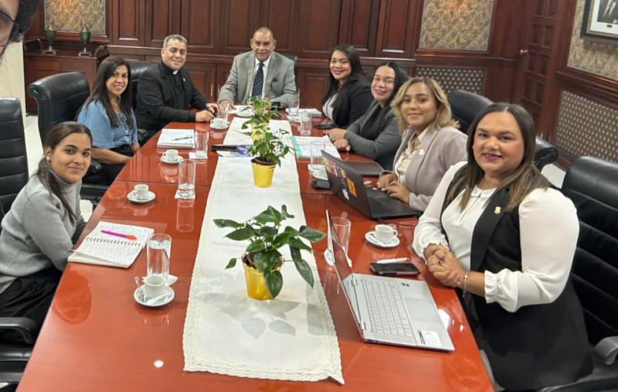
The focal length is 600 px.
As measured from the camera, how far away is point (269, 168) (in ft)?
8.16

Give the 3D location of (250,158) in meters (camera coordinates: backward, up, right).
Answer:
(-2.98, 0.19, -0.29)

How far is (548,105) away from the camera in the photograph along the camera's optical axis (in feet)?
19.8

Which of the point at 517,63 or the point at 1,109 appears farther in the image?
the point at 517,63

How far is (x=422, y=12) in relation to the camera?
21.1ft

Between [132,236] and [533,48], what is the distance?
5.92m

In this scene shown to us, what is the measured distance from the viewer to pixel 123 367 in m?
1.26

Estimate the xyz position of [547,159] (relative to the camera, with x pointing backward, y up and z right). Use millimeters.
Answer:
(-2299, 139, 916)

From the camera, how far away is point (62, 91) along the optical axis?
321 centimetres

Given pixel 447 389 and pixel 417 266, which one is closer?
pixel 447 389

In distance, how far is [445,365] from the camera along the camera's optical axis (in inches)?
53.4

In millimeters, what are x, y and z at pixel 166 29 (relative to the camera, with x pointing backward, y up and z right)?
(-6156, 1709, -1466)

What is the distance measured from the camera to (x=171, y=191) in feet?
7.85

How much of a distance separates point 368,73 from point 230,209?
14.0 ft

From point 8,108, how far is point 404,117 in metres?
1.76

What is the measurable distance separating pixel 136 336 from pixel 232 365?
0.82ft

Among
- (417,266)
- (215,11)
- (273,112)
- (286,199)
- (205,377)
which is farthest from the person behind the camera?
(215,11)

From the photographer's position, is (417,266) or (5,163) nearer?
(417,266)

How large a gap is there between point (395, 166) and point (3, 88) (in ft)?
13.3

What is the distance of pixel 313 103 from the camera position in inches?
252

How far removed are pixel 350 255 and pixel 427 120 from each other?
43.0 inches

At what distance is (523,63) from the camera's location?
269 inches

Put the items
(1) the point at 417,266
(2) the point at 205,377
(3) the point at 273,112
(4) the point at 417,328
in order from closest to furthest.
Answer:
(2) the point at 205,377, (4) the point at 417,328, (1) the point at 417,266, (3) the point at 273,112
